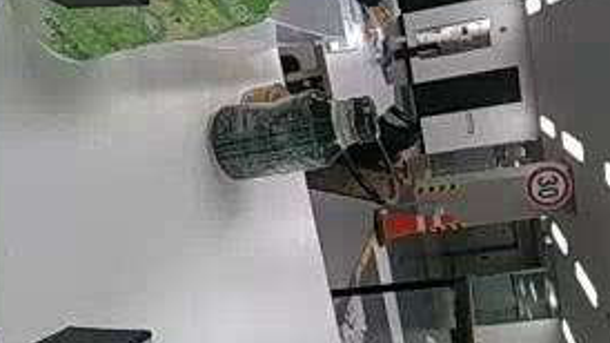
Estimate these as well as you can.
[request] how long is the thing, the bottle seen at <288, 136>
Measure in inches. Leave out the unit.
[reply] 5.4
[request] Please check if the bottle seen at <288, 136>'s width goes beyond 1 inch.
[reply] Yes
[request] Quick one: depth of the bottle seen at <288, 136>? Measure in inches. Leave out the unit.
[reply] 14.8
